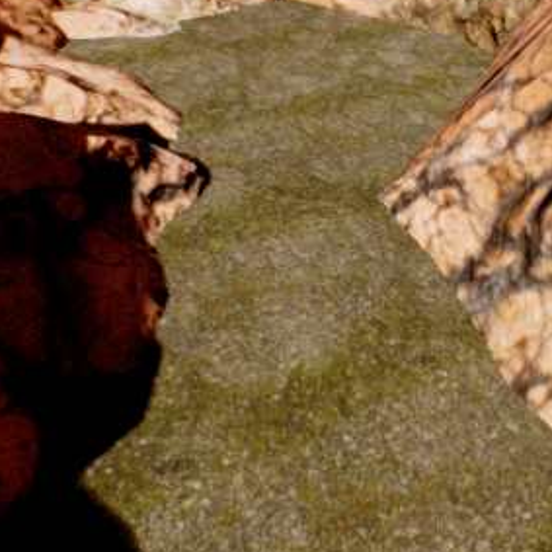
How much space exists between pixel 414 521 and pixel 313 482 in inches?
40.7

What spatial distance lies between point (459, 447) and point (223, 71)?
30.1ft

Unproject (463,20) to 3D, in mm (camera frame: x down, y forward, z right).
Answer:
(-6552, 14690, 4810)

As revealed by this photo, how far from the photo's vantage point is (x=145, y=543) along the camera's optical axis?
245 inches

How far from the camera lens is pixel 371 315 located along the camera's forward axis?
323 inches

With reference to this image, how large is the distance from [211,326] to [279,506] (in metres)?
2.34

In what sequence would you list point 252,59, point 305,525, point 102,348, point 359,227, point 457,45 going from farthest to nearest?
point 457,45
point 252,59
point 359,227
point 102,348
point 305,525

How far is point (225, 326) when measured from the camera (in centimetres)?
801

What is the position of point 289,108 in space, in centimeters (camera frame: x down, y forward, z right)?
(-334, 1205, 29)

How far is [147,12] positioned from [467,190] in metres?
10.0

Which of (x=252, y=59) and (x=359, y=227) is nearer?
(x=359, y=227)

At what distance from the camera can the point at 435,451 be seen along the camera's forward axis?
6884 mm

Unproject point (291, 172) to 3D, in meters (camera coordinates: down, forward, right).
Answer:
(-1.77, 10.42, 0.30)

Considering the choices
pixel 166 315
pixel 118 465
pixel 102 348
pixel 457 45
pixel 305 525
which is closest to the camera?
pixel 305 525

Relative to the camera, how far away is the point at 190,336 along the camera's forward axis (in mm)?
7898

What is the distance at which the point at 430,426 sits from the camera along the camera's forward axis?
709 centimetres

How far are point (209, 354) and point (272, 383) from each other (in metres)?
0.83

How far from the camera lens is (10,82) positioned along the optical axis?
11166 millimetres

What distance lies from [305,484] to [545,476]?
2512 mm

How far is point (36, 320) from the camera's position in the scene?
25.3ft

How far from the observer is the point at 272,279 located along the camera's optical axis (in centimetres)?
857

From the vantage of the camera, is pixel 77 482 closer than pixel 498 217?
Yes

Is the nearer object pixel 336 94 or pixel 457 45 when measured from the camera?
pixel 336 94
